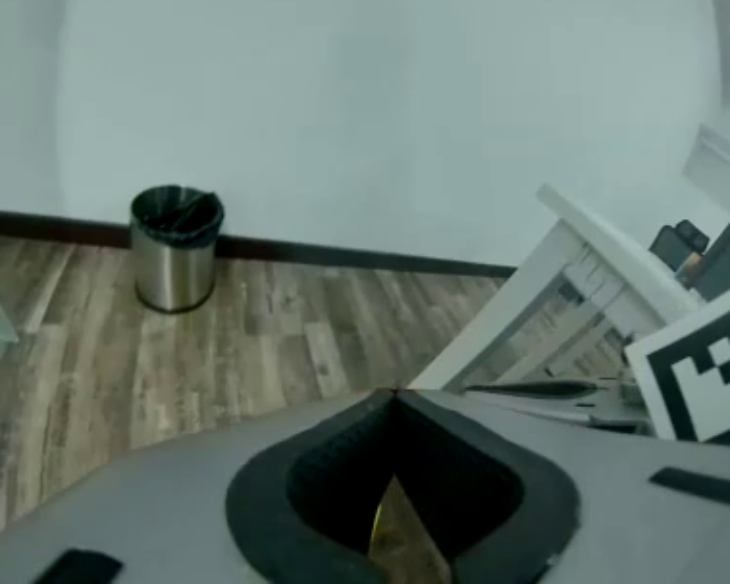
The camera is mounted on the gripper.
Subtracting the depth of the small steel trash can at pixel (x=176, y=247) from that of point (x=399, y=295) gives sixty-five centimetres.
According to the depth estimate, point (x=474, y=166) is one hundred ten centimetres from the camera.
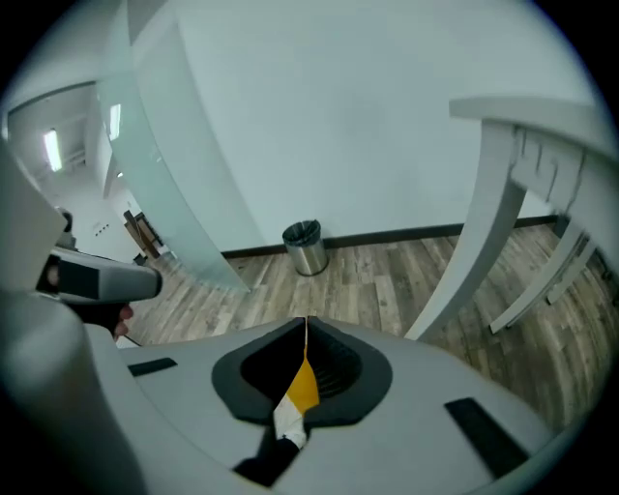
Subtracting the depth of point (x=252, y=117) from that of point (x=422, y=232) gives twenty-five centimetres.
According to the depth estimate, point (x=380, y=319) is sixty-two centimetres from the camera.
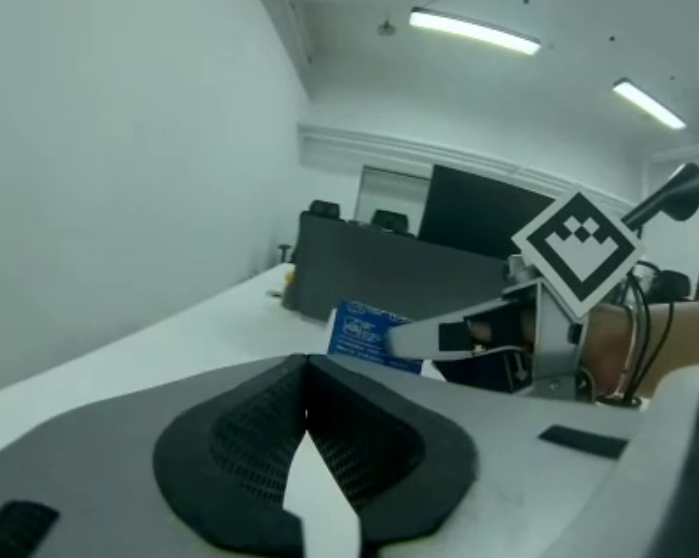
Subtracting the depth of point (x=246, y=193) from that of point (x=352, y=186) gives one hundred fifty-eight centimetres.
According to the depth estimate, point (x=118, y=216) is eighty-four centimetres from the camera.
